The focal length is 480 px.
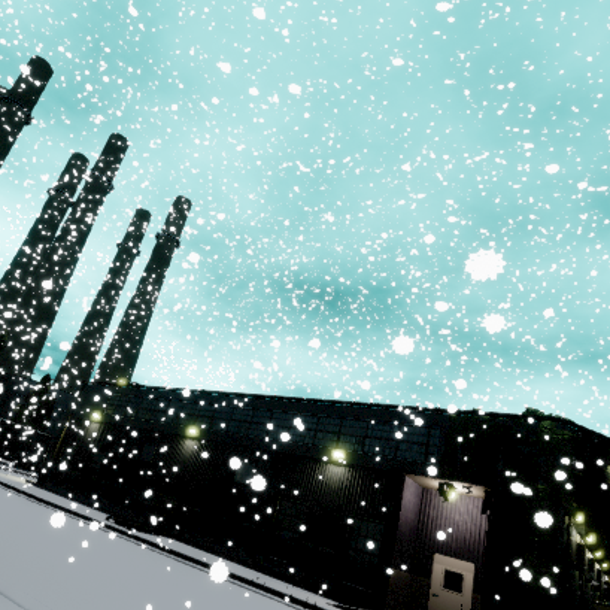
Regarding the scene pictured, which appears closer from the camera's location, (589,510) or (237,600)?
(237,600)

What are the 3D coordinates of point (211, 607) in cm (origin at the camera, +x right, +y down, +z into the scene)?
(-219, 701, 1022)

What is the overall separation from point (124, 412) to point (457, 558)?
20.9 metres

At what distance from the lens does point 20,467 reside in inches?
2242

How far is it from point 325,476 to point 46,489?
20888 mm

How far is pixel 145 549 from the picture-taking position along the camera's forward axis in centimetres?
1710

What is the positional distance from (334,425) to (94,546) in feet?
37.4

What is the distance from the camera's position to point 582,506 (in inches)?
866

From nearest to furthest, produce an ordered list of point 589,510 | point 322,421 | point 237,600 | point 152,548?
point 237,600, point 152,548, point 322,421, point 589,510

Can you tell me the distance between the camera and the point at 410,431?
65.4 feet

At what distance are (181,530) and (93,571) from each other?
13853mm

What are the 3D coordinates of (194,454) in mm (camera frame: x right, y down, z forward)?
(-6081, 8270, 24621)

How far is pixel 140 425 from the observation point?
27830mm

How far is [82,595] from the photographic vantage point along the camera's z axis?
24.8 feet

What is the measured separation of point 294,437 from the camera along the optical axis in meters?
22.4

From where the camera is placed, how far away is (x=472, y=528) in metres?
18.7

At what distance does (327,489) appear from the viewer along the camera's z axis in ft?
65.9

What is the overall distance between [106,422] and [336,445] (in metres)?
16.9

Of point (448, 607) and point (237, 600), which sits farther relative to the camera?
point (448, 607)

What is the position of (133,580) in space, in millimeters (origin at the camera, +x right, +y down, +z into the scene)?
(-4076, 6601, 10339)

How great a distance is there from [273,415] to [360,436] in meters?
4.83

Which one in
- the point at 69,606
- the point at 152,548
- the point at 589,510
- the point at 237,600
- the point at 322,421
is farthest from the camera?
the point at 589,510
